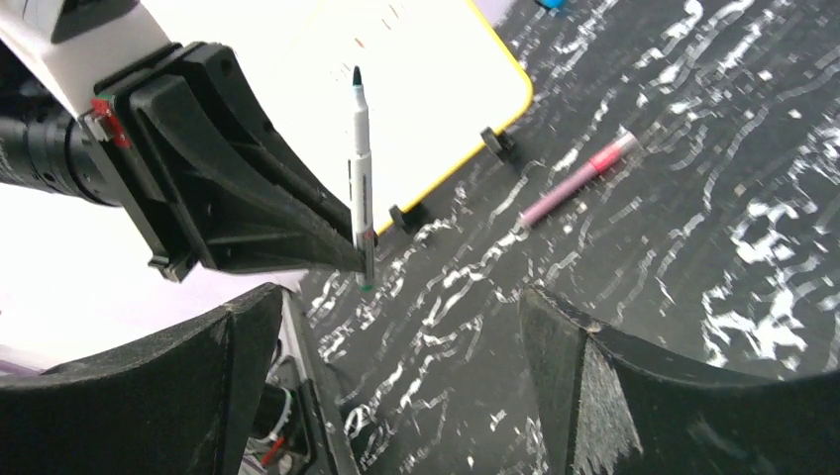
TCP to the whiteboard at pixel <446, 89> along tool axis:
36 cm
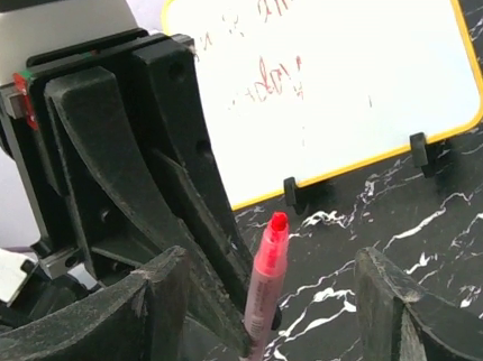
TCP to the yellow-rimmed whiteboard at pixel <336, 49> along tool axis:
34 cm
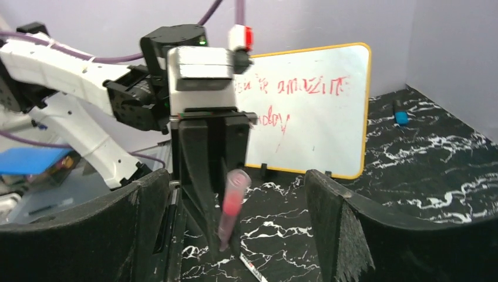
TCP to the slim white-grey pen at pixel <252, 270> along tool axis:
3 cm
